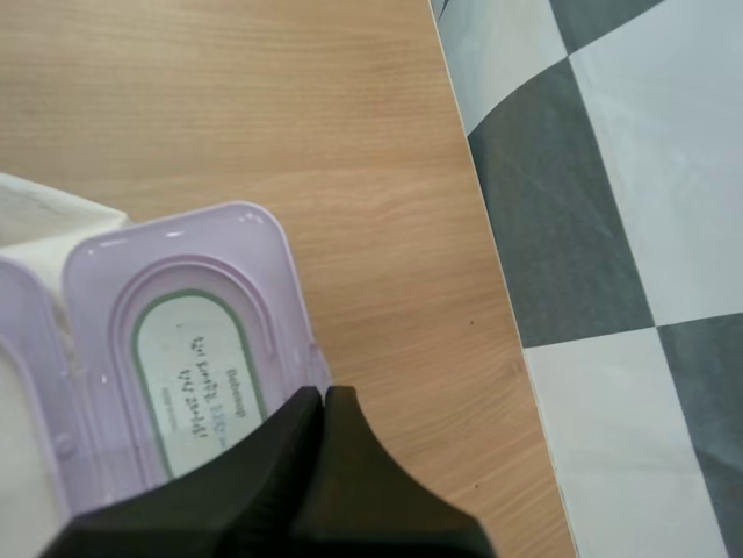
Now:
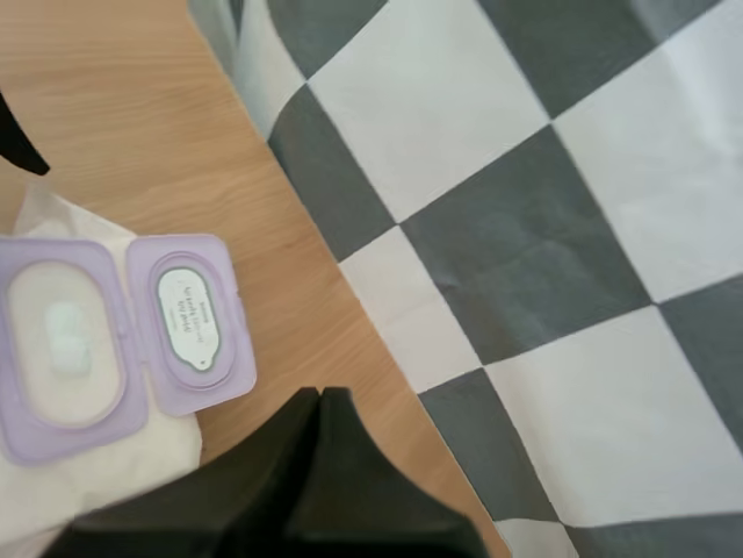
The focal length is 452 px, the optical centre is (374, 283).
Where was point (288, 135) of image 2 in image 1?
[506, 135]
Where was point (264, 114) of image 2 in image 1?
[474, 96]
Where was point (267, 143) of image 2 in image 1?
[468, 140]
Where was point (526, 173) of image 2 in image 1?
out of view
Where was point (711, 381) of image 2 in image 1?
out of view
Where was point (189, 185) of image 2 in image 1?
[344, 180]
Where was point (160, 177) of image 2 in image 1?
[306, 159]
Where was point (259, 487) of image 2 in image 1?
on the gripper
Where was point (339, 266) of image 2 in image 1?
[524, 354]
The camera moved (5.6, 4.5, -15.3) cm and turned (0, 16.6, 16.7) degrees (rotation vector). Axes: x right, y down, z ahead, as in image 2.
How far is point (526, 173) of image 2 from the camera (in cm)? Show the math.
Same point in image 1: out of view, so can't triangulate
Depth by eye ≈ 35.7 cm
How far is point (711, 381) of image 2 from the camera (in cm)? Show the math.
Same point in image 1: out of view, so can't triangulate
Depth by eye ≈ 31.5 cm
